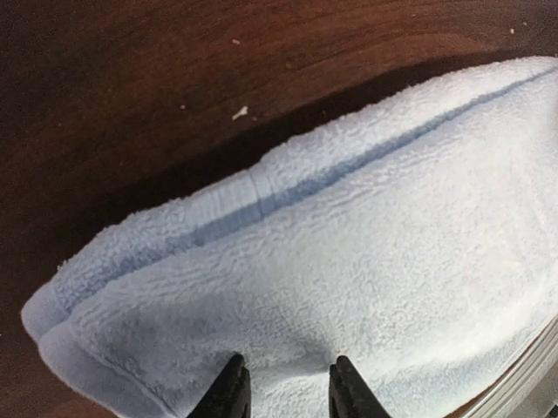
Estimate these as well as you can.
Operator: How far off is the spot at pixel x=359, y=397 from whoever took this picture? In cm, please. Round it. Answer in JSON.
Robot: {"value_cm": 7}
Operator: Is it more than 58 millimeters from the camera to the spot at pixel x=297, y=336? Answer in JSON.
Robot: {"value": true}
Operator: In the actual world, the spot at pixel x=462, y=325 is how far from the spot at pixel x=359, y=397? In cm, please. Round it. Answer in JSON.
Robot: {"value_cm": 8}
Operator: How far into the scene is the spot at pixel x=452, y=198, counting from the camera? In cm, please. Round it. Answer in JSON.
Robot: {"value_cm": 10}
